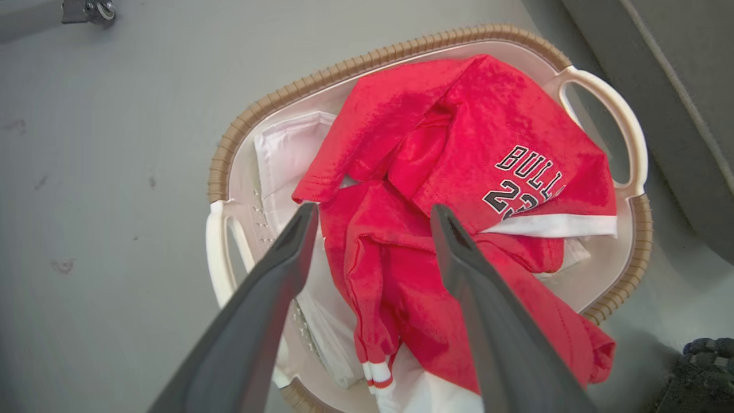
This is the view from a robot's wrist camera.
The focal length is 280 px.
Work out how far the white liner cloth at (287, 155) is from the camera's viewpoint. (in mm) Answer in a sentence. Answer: The camera is separated from the white liner cloth at (287, 155) by 217 mm.
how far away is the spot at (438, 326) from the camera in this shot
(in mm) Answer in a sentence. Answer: The distance from the camera to the spot at (438, 326) comes out to 170 mm.
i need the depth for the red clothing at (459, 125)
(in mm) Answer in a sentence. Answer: The picture puts the red clothing at (459, 125) at a depth of 231 mm.
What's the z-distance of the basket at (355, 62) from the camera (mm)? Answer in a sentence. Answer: The depth at the basket at (355, 62) is 199 mm.
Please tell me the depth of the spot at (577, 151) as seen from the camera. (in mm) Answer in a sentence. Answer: The distance from the camera to the spot at (577, 151) is 217 mm.
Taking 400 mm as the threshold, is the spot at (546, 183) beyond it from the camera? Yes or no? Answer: No.
